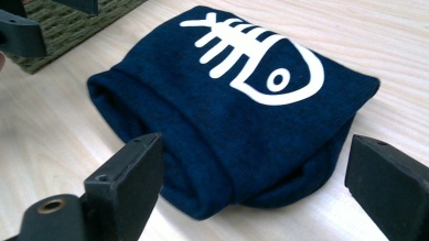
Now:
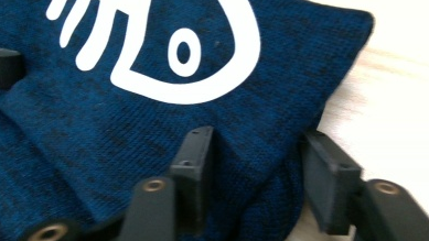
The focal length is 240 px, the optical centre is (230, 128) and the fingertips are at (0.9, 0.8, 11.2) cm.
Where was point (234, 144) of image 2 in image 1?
[306, 125]
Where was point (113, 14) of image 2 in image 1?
[239, 55]
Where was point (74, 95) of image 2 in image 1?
[203, 88]
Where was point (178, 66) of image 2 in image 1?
[272, 86]
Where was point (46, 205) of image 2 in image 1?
[194, 147]
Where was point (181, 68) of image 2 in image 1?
[273, 87]
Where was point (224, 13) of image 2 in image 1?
[307, 64]
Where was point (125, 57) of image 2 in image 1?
[241, 76]
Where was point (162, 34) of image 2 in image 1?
[266, 70]
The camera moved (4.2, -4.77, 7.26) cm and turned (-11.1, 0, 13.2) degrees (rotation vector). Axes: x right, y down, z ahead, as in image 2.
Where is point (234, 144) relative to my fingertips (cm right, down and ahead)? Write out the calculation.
In image 1: (306, 125)
Lens distortion: small
Corrected for the turn = (306, 125) rotated by (11.1, 0, -13.2) degrees = (300, 60)
Parallax in y = 60 − 144 = -84 px
Pixels from centre = 60 − 128 = -68 px
Depth = (focal length × move down − pixels from centre × move ahead) / parallax = (240 × (-4.77) − (-68) × 7.26) / (-84) = (-1144.8 − (-493.68)) / (-84) = -651.12 / (-84) = 7.8 cm
Right of the camera = (x − centre x) × depth / focal length = (234 − 230) × 7.8 / 240 = 0.1 cm
Down from the camera = (y − centre y) × depth / focal length = (144 − 128) × 7.8 / 240 = 0.5 cm
From the fingertips = (right, down, depth) − fingertips = (0.1, 0.5, 7.8) − (0.9, 0.8, 11.2) = (-0.8, -0.3, -3.4) cm
Is that point where the fingertips would close? maybe
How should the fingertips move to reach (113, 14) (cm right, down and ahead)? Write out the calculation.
In image 1: (239, 55)
Lens distortion: small
Corrected for the turn = (239, 55) rotated by (11.1, 0, -13.2) degrees = (216, 1)
Parallax in x = 216 − 113 = 103 px
Pixels from centre = 216 − 230 = -14 px
Depth = (focal length × move right − pixels from centre × move ahead) / parallax = (240 × 4.2 − (-14) × 7.26) / 103 = (1008 − (-101.64)) / 103 = 1109.64 / 103 = 10.8 cm
Right of the camera = (x − centre x) × depth / focal length = (113 − 230) × 10.8 / 240 = -5.3 cm
Down from the camera = (y − centre y) × depth / focal length = (14 − 128) × 10.8 / 240 = -5.1 cm
From the fingertips = (right, down, depth) − fingertips = (-5.3, -5.1, 10.8) − (0.9, 0.8, 11.2) = (-6.2, -5.9, -0.4) cm
Is that point where the fingertips would close? no
